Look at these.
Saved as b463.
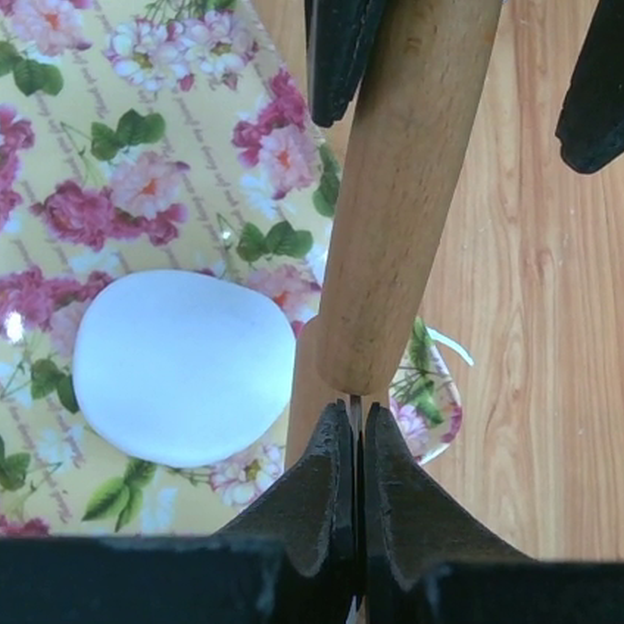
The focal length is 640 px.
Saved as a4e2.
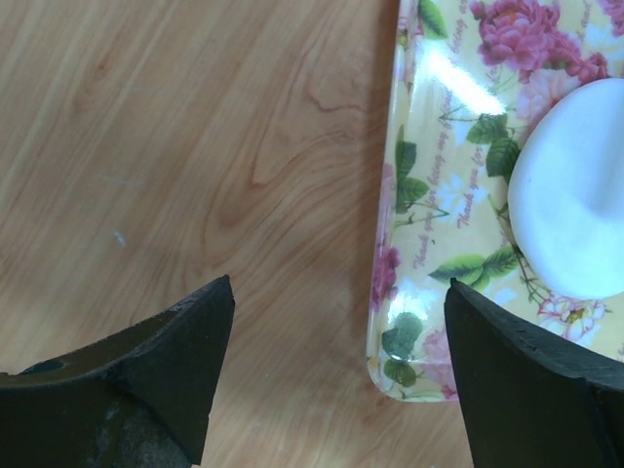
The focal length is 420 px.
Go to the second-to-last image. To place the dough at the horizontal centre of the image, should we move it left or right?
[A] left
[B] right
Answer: B
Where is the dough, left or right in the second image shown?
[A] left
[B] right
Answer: B
